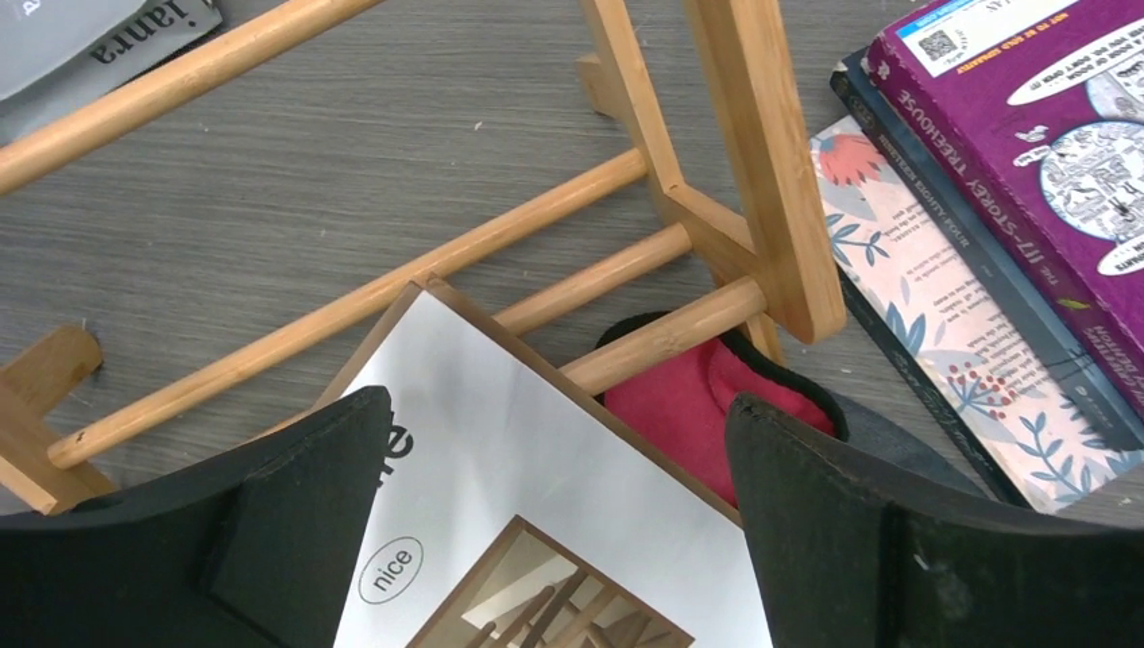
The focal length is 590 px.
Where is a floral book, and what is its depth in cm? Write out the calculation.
Pixel: (939, 327)
Edges: (897, 369), (987, 291)
Size in the image = √((987 − 897)² + (369 − 291)²) = 119 px
Actual size ≈ 5.1 cm
Distance = focal length × actual size ÷ size in the image = 590 × 5.1 ÷ 119 = 25.3 cm
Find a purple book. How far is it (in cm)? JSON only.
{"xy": [1007, 74], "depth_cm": 24.4}
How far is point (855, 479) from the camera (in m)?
0.087
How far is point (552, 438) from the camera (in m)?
0.176
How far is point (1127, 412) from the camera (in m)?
0.227
